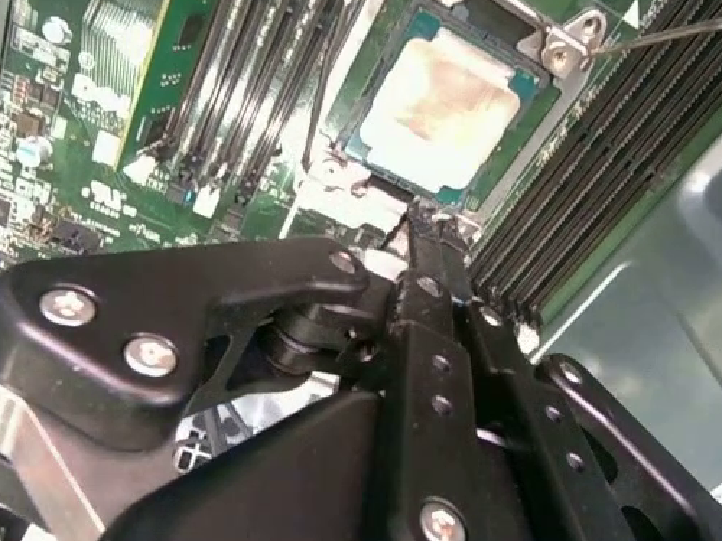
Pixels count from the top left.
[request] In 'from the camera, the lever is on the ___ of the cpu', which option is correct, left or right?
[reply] right
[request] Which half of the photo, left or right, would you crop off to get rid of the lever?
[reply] right
